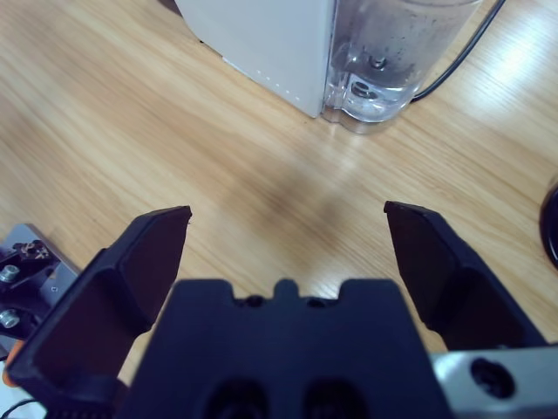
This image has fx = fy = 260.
[INFO] distant one of the spot at pixel column 28, row 74, the spot at pixel column 467, row 199: the spot at pixel column 28, row 74
[INFO] the spot at pixel column 140, row 39 camera depth: 295 mm
[INFO] the spot at pixel column 100, row 213 depth: 272 mm
[INFO] direct distance the spot at pixel column 467, row 199–the spot at pixel column 140, row 39: 394 mm
[INFO] distance camera to the spot at pixel column 119, row 184: 275 mm
[INFO] the spot at pixel column 16, row 106 to the spot at pixel column 100, row 213 straight line: 186 mm
[INFO] range to the spot at pixel column 16, row 106: 298 mm
[INFO] depth of the spot at pixel column 184, row 119: 279 mm
